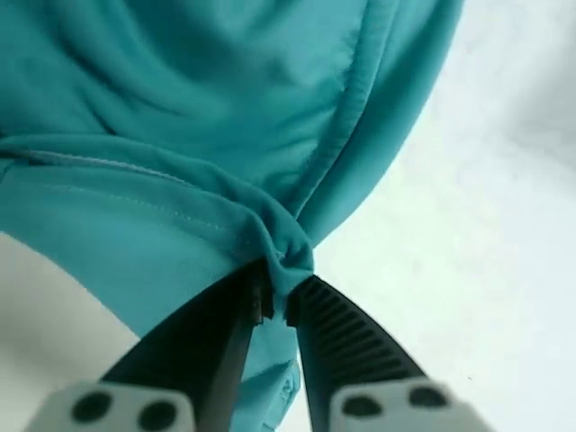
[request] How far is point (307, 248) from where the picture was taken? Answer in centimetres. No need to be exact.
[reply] around 14cm
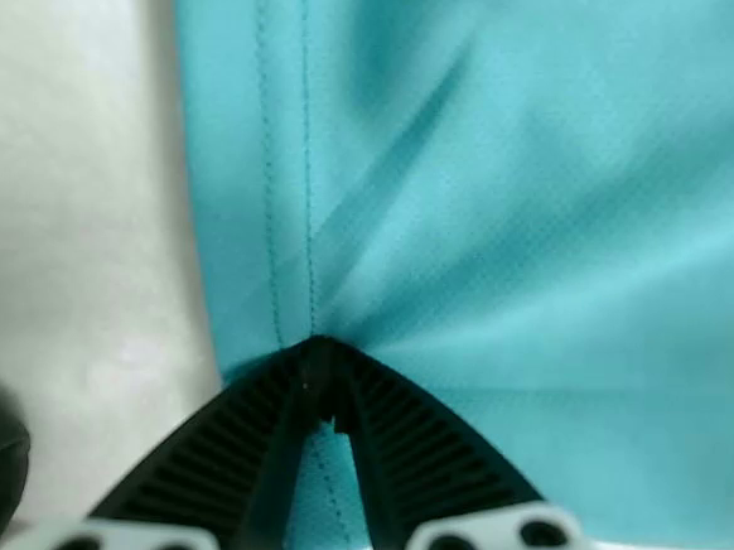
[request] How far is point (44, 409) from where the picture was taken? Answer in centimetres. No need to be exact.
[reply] around 14cm
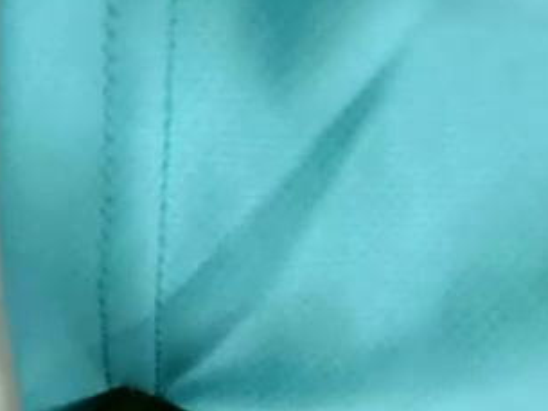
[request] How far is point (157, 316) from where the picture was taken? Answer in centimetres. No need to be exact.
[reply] around 12cm
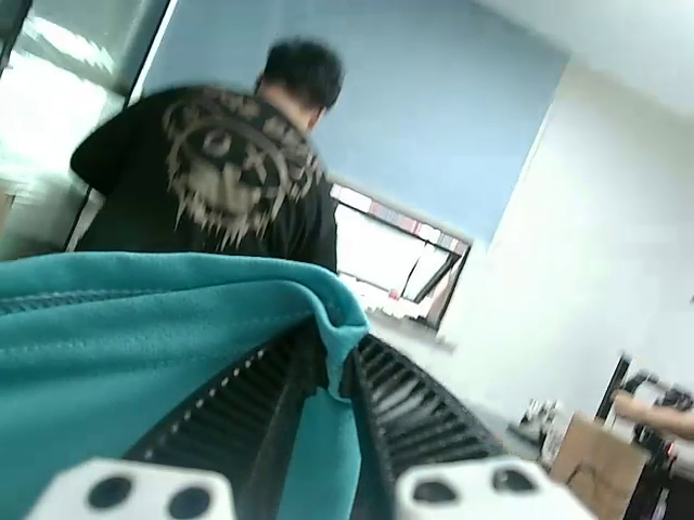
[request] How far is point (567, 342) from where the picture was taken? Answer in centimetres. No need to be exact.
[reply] around 204cm
